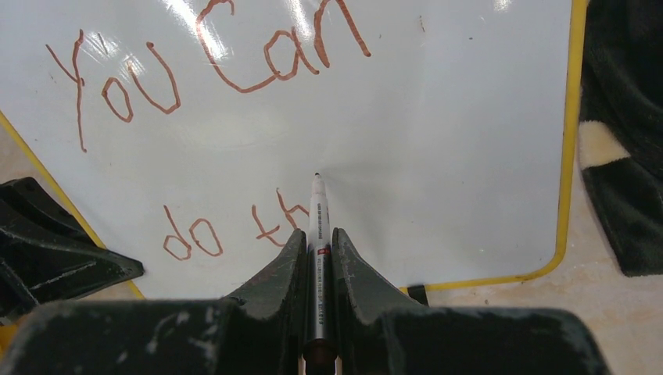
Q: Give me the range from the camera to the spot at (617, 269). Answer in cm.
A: The spot at (617, 269) sits about 25.5 cm away.
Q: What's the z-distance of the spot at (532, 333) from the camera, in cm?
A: 3.2 cm or so.
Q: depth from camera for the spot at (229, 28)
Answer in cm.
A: Roughly 18.0 cm.
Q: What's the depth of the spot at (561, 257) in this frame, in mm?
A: I'd estimate 231 mm.
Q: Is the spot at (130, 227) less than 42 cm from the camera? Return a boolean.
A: true
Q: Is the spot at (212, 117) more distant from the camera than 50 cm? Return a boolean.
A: false
